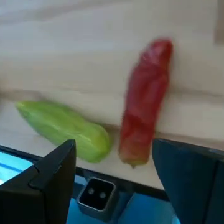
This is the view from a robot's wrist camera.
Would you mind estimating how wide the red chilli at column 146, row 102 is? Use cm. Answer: About 3.1 centimeters
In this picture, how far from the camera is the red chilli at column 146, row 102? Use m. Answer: About 0.166 meters
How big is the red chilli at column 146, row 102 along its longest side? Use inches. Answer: About 4.8 inches
